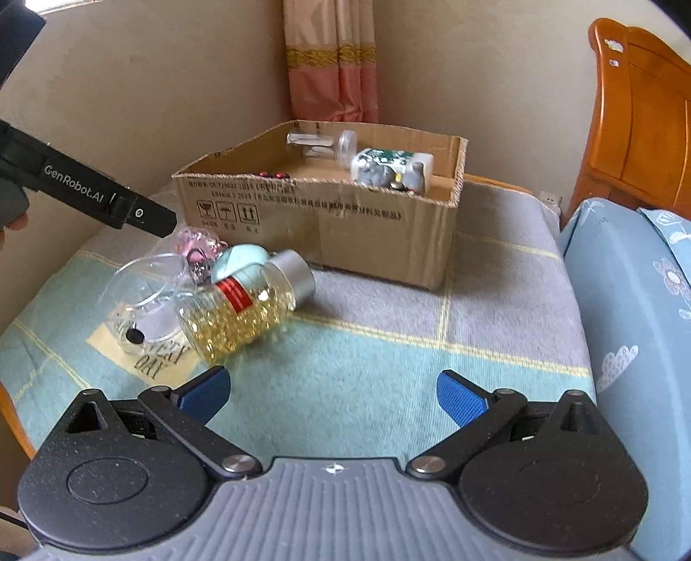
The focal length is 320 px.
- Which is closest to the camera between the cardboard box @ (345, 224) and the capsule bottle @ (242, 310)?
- The capsule bottle
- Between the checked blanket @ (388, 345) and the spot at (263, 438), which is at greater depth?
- The checked blanket @ (388, 345)
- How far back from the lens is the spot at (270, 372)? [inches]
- 8 in
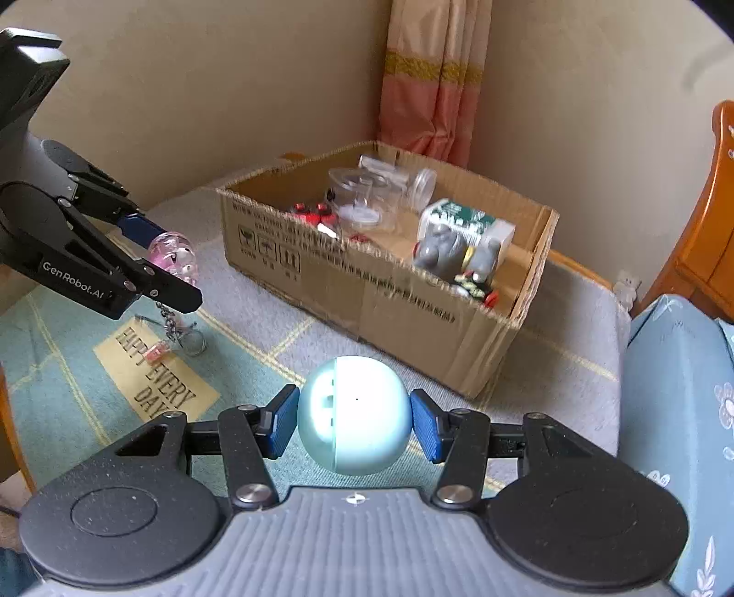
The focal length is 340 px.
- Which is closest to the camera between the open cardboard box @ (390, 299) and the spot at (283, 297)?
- The open cardboard box @ (390, 299)
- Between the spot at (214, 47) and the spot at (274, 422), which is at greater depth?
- The spot at (214, 47)
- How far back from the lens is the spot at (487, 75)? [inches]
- 31 in
